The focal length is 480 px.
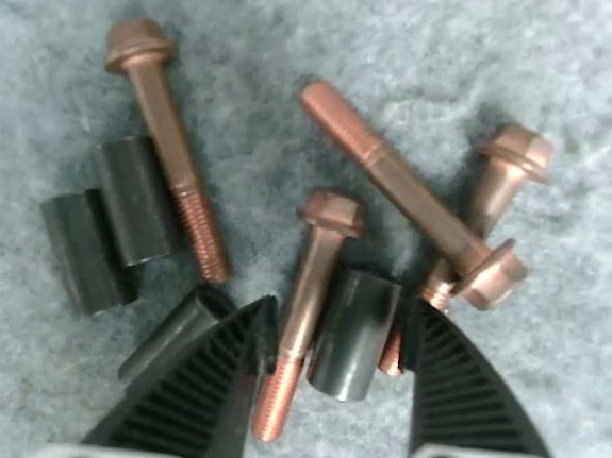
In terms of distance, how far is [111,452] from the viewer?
75 mm

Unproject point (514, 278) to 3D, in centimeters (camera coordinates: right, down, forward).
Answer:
(5.1, 1.2, 11.6)

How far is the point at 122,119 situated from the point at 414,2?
91 mm

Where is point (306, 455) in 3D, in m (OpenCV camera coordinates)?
(0.000, 0.067, 0.143)

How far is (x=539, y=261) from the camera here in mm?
132

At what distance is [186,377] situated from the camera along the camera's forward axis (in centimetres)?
9.5

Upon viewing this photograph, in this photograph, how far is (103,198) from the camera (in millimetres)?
134

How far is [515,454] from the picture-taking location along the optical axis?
7.7 cm

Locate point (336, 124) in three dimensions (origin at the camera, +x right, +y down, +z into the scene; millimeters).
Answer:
(8, -28, 128)

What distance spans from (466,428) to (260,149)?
3.56 inches

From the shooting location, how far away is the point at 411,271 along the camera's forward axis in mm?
136

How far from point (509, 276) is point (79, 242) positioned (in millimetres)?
113

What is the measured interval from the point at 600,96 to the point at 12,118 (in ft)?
0.56

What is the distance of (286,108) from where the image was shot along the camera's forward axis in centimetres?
13.8

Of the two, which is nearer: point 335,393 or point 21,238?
point 335,393

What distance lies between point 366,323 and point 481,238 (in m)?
0.04

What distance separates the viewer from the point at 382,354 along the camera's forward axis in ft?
0.44

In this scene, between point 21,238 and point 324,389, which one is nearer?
point 324,389

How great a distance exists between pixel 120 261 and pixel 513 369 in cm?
11.4

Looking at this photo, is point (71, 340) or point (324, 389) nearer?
point (324, 389)

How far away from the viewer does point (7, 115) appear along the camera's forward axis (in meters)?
0.15
